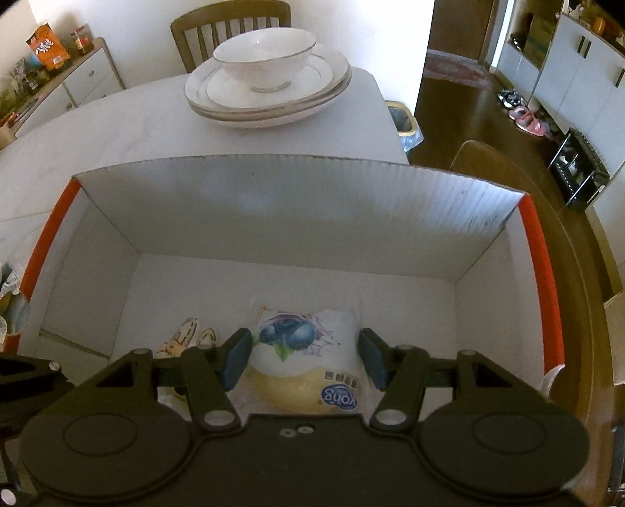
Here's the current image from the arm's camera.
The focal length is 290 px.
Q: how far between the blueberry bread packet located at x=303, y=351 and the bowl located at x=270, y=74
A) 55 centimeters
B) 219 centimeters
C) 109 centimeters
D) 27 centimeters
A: D)
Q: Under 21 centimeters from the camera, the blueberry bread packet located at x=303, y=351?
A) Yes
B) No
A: A)
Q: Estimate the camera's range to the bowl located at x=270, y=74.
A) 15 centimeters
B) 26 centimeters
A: B)
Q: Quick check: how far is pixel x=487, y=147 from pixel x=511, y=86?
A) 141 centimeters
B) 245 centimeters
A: B)
